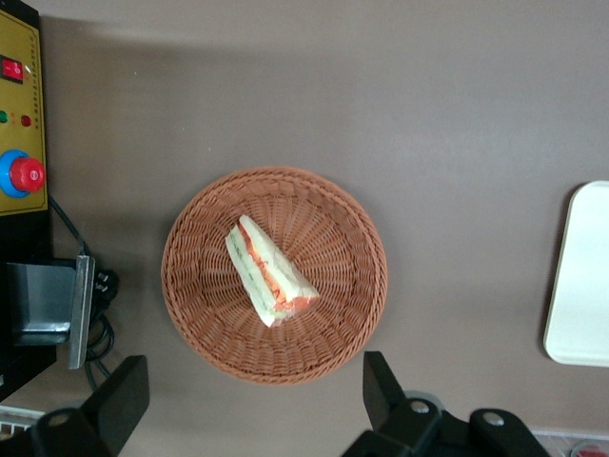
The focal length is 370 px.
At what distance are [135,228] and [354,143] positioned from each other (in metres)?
0.335

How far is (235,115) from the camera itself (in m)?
0.504

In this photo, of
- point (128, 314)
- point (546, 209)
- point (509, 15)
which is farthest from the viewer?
point (128, 314)

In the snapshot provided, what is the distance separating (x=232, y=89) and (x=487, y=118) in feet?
1.142

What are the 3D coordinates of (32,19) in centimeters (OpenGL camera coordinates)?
(-35.0, 27.3, -47.1)

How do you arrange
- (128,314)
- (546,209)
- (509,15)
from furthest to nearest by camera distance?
(128,314)
(546,209)
(509,15)

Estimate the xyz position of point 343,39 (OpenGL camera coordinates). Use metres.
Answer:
(0.049, 0.257, -0.486)

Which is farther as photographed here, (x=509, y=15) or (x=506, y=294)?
(x=506, y=294)

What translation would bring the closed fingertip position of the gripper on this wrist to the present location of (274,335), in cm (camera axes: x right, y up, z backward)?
(-3.5, -9.6, -37.3)

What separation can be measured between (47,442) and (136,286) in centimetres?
49.2

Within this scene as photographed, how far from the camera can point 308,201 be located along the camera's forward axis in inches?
19.78

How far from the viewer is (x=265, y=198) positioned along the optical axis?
0.505 m

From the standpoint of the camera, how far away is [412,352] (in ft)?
1.814

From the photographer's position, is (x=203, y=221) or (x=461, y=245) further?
(x=461, y=245)

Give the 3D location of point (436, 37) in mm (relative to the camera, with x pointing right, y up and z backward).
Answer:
(170, 258, -484)

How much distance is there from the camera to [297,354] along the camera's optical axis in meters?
0.523

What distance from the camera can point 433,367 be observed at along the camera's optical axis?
55.6 centimetres

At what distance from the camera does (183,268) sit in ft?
1.638

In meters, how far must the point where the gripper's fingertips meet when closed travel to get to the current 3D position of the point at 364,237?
0.321

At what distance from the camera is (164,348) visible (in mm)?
560

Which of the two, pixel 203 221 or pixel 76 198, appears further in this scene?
pixel 76 198

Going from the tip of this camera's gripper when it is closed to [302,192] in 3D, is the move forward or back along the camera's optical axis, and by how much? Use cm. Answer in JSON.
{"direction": "forward", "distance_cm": 32.5}

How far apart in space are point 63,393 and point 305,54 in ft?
2.056

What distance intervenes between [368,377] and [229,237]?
38.6 centimetres

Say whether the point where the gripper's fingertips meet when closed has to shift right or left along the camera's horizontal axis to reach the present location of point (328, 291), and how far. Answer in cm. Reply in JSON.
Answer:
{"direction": "right", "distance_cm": 4.3}

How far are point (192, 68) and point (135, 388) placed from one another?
0.467 m

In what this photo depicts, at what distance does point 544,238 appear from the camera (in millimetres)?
522
